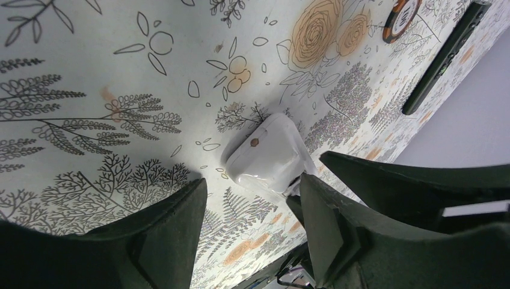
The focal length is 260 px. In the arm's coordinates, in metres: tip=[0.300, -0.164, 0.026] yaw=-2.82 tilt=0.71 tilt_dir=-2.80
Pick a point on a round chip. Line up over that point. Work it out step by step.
Round chip: at (400, 17)
Where the gripper would land: (249, 176)
Offset right in the image ≈ 0.150 m
Offset up in the image ≈ 0.046 m
Image right, in the arm's axes = (cos(yaw), sin(yaw)) = (cos(-2.82), sin(-2.82)) = (-0.949, -0.316)
Image up, in the arm's axes = (-sin(yaw), cos(yaw)) = (0.316, -0.949)
Move = offset right × image right + offset up × image up = 0.150 × (-0.949, -0.316) + 0.046 × (0.316, -0.949) = (-0.128, -0.091) m
Target = tip + move = (0.300, -0.164) + (-0.128, -0.091) = (0.172, -0.255) m
Distance to move = √((-0.128)² + (-0.091)²) = 0.157 m
Lined up before moving (within 0.02 m)? 0.157 ≥ 0.02, so no
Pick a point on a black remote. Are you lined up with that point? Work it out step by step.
Black remote: at (427, 84)
Where the gripper would land: (249, 176)
Offset right in the image ≈ 0.315 m
Offset up in the image ≈ -0.084 m, ignoring height (the point only appears above the landing spot because of the viewpoint)
Image right, in the arm's axes = (cos(yaw), sin(yaw)) = (cos(-2.82), sin(-2.82)) = (-0.949, -0.316)
Image up, in the arm's axes = (-sin(yaw), cos(yaw)) = (0.316, -0.949)
Move = offset right × image right + offset up × image up = 0.315 × (-0.949, -0.316) + (-0.084) × (0.316, -0.949) = (-0.325, -0.020) m
Target = tip + move = (0.300, -0.164) + (-0.325, -0.020) = (-0.025, -0.184) m
Distance to move = √((-0.325)² + (-0.020)²) = 0.326 m
Lined up (within 0.02 m)? 0.326 ≥ 0.02, so no
